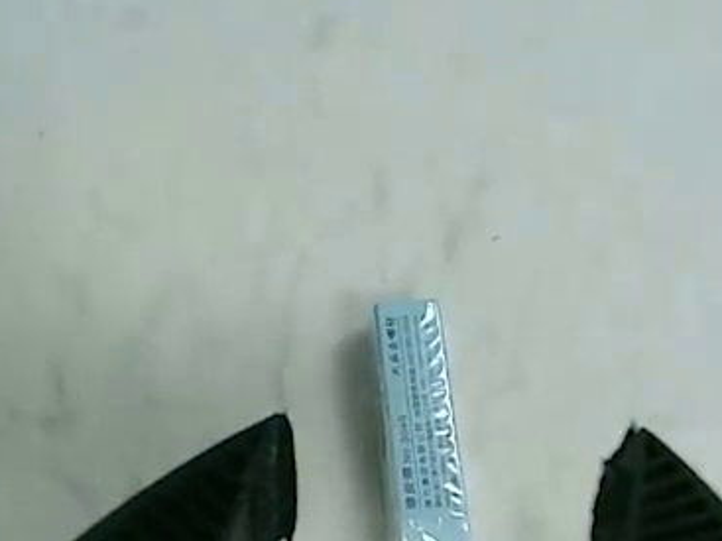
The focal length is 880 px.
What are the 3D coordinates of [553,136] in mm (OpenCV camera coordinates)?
(55, -38, 255)

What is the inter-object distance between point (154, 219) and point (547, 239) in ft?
0.353

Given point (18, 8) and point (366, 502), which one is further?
point (18, 8)

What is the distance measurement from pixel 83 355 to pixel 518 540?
118mm

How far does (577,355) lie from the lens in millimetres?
229

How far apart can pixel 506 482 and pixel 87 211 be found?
133 millimetres

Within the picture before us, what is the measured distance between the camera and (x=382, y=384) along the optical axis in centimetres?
21.1

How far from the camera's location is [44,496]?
21.2 cm

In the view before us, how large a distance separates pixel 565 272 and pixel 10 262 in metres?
0.149

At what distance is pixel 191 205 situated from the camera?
245mm

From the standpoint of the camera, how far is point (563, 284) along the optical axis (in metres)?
0.237

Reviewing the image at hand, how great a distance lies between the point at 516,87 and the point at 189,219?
0.334 ft

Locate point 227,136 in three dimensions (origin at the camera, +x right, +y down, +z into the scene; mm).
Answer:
(-38, -38, 254)

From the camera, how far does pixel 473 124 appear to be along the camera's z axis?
0.841 feet

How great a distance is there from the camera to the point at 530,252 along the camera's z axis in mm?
240

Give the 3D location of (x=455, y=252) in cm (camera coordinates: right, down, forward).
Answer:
(2.6, -0.5, 24.0)

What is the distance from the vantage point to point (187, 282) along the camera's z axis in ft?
0.774

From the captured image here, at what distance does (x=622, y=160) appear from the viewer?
25.2cm

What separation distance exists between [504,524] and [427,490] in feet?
0.082
